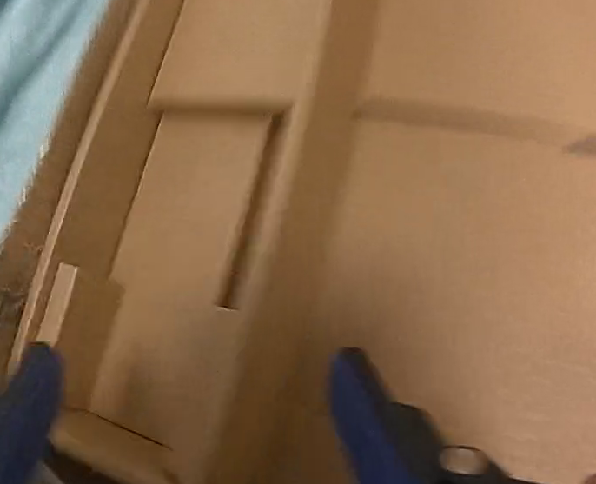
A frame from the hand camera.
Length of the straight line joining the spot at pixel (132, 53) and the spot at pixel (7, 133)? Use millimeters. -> My estimate is 185 mm.
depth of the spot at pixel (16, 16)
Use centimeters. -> Looks like 33.5 cm.
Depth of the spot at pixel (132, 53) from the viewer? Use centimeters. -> The spot at pixel (132, 53) sits about 19.9 cm away.
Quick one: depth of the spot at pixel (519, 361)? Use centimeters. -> Looks like 17.0 cm.
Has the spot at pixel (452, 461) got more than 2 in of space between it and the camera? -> yes
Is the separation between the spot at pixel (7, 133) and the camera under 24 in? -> yes
